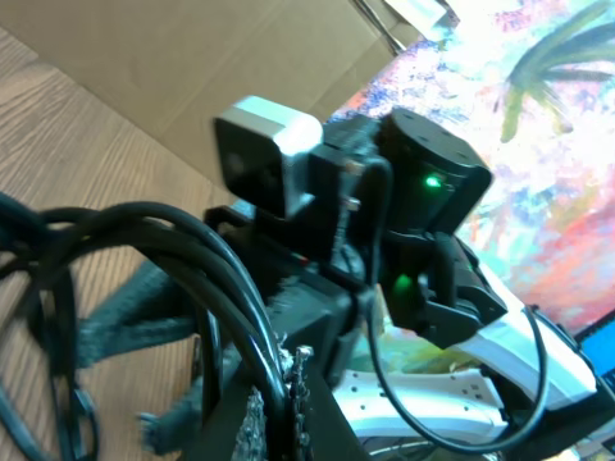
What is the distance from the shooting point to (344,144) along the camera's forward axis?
0.18m

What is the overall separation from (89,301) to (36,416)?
0.14m

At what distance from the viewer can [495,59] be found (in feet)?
2.60

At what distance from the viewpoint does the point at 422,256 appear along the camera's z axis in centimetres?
26.9

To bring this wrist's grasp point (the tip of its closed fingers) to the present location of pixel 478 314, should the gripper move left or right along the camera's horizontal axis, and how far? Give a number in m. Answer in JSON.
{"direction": "right", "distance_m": 0.122}

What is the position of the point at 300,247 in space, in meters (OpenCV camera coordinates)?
(-0.004, 0.009, 0.206)

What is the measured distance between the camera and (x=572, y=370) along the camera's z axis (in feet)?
1.27

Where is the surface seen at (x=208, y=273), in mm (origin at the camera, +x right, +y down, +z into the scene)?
(-22, 10, 91)

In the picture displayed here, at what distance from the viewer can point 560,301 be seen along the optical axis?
4.236 ft

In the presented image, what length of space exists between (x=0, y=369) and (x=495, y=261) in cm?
109.6

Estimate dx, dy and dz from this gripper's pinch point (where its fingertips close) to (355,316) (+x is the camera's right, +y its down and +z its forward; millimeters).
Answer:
(27, 5, 94)

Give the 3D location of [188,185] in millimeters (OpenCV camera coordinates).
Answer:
(-227, -87, 785)

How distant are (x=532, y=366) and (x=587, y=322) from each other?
4.036ft

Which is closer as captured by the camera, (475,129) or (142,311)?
(142,311)

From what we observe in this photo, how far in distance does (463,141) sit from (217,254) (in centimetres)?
20.7

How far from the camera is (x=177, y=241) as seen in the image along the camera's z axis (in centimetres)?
9.3

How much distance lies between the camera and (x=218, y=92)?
2.463 feet

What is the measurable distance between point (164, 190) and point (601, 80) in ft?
2.85

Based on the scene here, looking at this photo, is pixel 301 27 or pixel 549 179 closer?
pixel 301 27

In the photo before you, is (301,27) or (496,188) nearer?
(301,27)

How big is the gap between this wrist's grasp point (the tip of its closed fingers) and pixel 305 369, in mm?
12

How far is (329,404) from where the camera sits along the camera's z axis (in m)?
0.07

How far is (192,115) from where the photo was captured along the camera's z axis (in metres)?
0.77

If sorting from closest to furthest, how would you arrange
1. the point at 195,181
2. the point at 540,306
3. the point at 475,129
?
the point at 195,181, the point at 475,129, the point at 540,306

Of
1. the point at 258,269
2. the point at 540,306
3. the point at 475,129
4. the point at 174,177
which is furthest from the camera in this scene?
the point at 540,306

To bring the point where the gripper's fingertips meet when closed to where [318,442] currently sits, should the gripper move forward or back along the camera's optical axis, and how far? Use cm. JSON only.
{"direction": "back", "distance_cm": 3.5}

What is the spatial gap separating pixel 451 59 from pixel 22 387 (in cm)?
81.4
